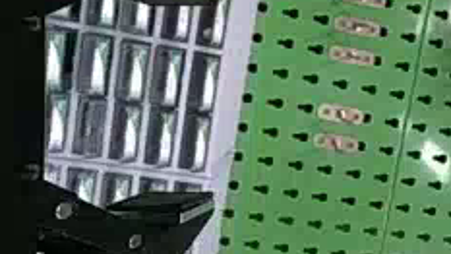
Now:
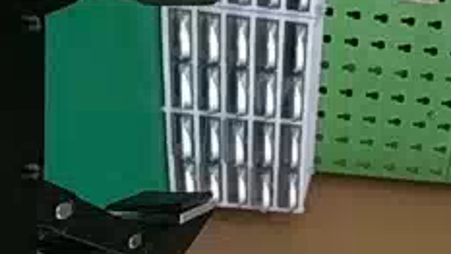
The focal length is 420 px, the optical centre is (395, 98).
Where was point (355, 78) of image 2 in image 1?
[263, 229]
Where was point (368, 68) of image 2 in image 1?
[278, 218]
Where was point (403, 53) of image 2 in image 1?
[318, 202]
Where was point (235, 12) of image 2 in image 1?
[115, 170]
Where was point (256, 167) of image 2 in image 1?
out of view
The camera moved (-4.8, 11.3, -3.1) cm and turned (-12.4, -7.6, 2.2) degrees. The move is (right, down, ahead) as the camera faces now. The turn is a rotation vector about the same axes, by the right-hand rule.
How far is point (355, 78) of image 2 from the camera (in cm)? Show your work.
Match in image 1: (263, 229)
Lens distortion: small
With the camera's turn undone = (263, 229) rotated by (12.4, 7.6, -2.2) degrees = (329, 135)
Parallax in y = 135 − 78 = 57 px
Pixels from centre = 135 − 98 = 37 px
Depth = (focal length × move down − pixels from centre × move ahead) / parallax = (420 × 11.3 − 37 × (-3.1)) / 57 = (4746 − (-114.7)) / 57 = 4860.7 / 57 = 85.3 cm
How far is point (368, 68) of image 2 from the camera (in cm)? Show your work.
Match in image 1: (278, 218)
Lens distortion: small
With the camera's turn undone = (278, 218) rotated by (12.4, 7.6, -2.2) degrees = (342, 125)
Parallax in y = 125 − 68 = 57 px
Pixels from centre = 125 − 98 = 27 px
Depth = (focal length × move down − pixels from centre × move ahead) / parallax = (420 × 11.3 − 27 × (-3.1)) / 57 = (4746 − (-83.7)) / 57 = 4829.7 / 57 = 84.7 cm
